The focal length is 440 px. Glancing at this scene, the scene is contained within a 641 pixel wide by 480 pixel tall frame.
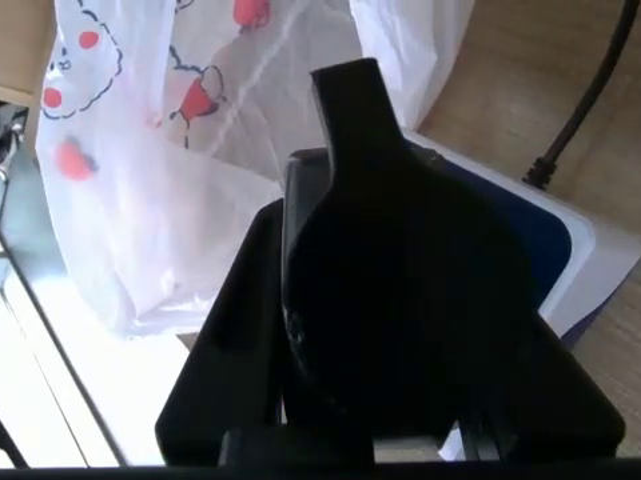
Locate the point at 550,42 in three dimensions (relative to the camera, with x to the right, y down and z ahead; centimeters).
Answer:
(10.3, -8.8, 19.4)

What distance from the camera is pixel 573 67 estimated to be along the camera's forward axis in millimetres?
188

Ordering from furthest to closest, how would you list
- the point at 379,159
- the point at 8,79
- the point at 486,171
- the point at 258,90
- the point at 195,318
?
the point at 8,79 → the point at 258,90 → the point at 195,318 → the point at 486,171 → the point at 379,159

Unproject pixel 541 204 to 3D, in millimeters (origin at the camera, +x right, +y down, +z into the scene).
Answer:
(77, -12, 152)

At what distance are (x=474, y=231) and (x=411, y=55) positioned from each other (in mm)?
159

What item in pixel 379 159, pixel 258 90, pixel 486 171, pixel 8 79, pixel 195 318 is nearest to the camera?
pixel 379 159

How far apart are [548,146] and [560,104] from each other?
0.71 inches

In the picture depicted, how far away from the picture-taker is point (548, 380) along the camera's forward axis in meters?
0.07

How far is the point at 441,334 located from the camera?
0.06 m

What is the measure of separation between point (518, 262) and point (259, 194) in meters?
0.24

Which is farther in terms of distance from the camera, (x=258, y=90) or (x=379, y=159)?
(x=258, y=90)

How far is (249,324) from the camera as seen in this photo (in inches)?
3.36

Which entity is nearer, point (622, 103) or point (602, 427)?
point (602, 427)

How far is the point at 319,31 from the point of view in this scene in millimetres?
266

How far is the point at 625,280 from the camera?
0.17 meters

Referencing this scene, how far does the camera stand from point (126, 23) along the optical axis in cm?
24.6

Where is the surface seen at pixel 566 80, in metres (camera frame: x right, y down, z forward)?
(0.107, -0.070, 0.190)

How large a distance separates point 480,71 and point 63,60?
229 millimetres

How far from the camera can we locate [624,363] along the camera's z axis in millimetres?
172

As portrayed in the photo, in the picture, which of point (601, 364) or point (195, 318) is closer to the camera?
point (601, 364)

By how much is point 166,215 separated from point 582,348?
0.846 feet

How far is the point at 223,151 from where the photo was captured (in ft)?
1.06

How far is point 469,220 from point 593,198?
0.15 m
